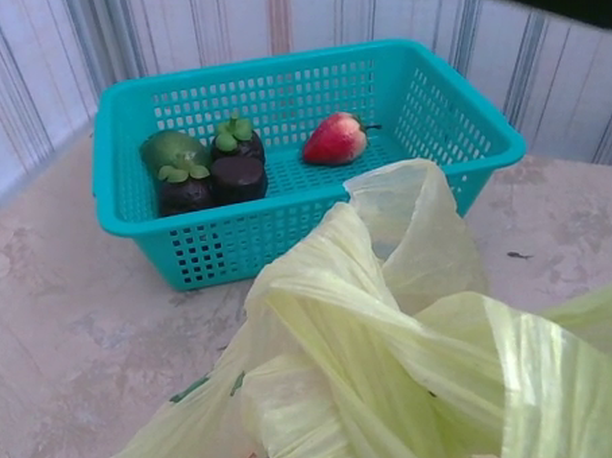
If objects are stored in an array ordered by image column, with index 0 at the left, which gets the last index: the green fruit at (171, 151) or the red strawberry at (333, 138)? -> the red strawberry
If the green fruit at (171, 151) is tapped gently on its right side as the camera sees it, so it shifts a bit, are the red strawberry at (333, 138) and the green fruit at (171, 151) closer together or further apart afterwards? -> further apart
